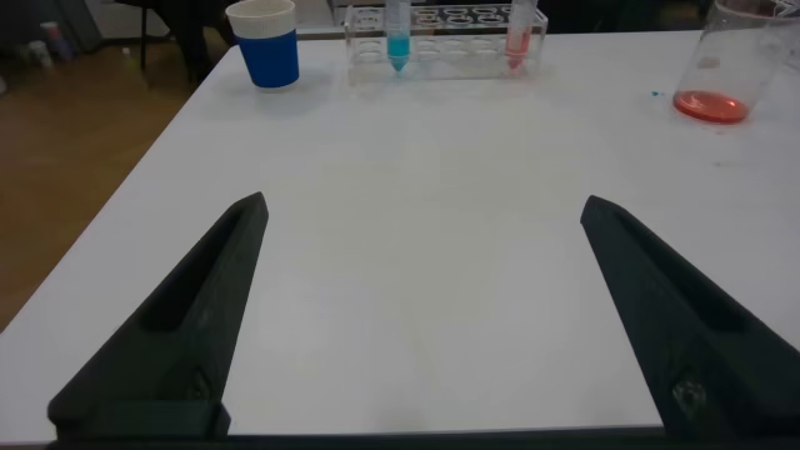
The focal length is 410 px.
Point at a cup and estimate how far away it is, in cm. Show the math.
Pixel: (276, 58)
Opposite edges: (239, 45), (296, 41)
Span in pixels = √((296 − 239)² + (45 − 41)²) = 57 px
Actual span ≈ 6.4 cm
Distance = focal length × actual span ÷ span in pixels = 410 × 6.4 ÷ 57 = 46.0 cm
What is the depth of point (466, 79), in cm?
51.2
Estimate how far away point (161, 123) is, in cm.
193.4
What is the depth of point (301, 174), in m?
0.37
